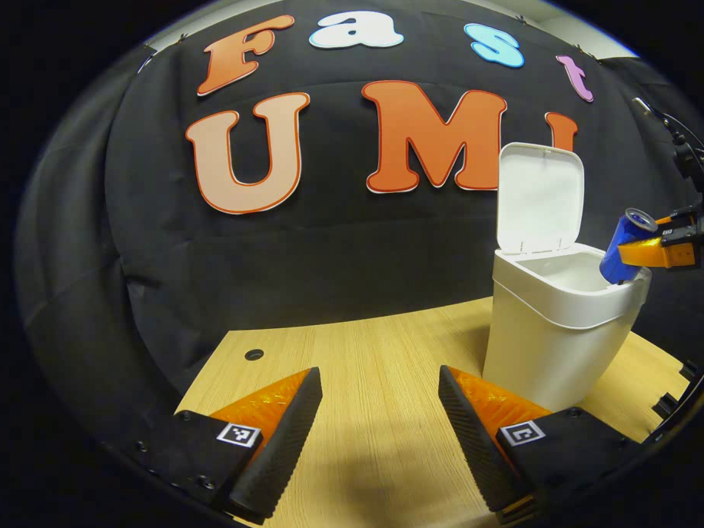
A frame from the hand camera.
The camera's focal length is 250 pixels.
For my depth test, please say which of pixel (x=260, y=317) and pixel (x=237, y=121) is the farther object. Answer in a sentence. Answer: That's pixel (x=260, y=317).
I'd like to know which is nearer the camera: pixel (x=264, y=267) or pixel (x=368, y=414). Answer in a sentence. Answer: The nearer one is pixel (x=368, y=414).
Can you tell how far pixel (x=333, y=173) is from the camera? Answer in a sentence. Answer: I'd say 18.2 inches.
depth from camera for pixel (x=488, y=322)
Tell me briefly. Answer: Depth: 21.0 inches.
For this image, determine the depth of pixel (x=346, y=370). Tell me briefly. Answer: 18.9 inches from the camera.
Roughly how far is pixel (x=333, y=173) from pixel (x=368, y=414) in the actual scene? Tell me briefly. Answer: About 20.7 inches.
